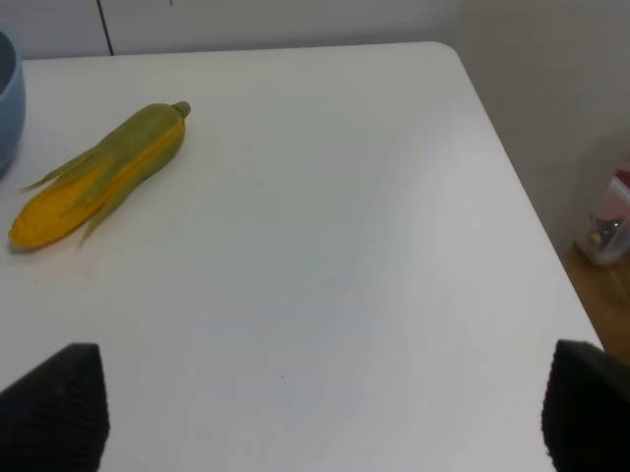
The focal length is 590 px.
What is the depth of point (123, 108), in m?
0.612
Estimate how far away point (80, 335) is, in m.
0.430
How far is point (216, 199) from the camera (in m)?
0.526
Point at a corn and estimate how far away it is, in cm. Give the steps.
Location: (98, 172)
Endpoints: (84, 152), (119, 204)
Apparent size = √((119 − 84)² + (204 − 152)²) = 63 px
Actual size ≈ 5.2 cm
Depth = focal length × actual size / apparent size = 590 × 5.2 / 63 = 48.7 cm
